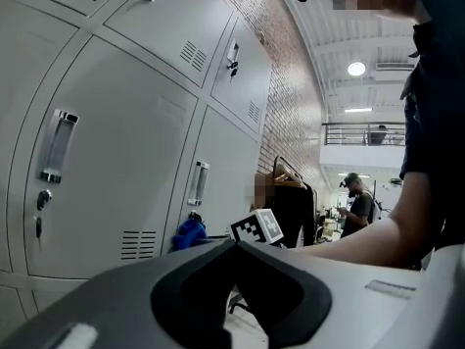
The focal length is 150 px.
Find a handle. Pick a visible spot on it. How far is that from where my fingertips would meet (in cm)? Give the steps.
Where the fingertips would meet: at (245, 238), depth ≈ 11.0 cm
Handle: at (201, 173), depth ≈ 35.8 cm
Ahead = object depth - fingertip depth = 35.8 - 11.0 = 24.8 cm
Right of the fingertips ≈ -9.2 cm
Down from the fingertips ≈ -4.8 cm
Straight-line distance = sqrt(ahead^2 + right^2 + down^2) = sqrt(24.8^2 + (-9.2)^2 + (-4.8)^2) = 26.9 cm
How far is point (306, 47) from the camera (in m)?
3.192
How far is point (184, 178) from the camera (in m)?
0.322
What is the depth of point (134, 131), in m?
0.232
